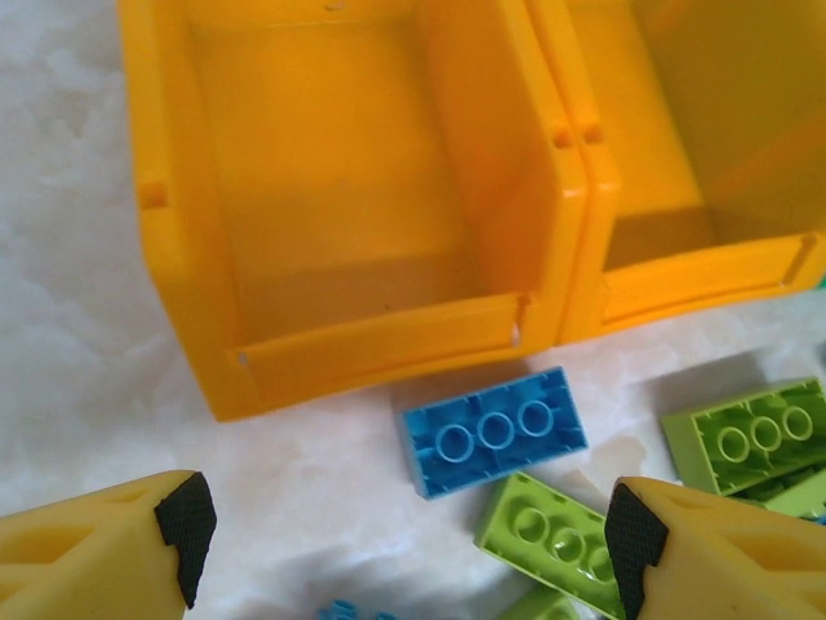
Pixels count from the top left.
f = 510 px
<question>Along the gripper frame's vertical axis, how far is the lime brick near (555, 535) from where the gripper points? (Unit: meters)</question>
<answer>0.085 meters down</answer>
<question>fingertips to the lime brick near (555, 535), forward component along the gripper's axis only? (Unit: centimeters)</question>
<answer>Around 6.4 centimeters</answer>
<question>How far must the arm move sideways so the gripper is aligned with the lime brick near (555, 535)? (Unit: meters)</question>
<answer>0.055 meters right</answer>
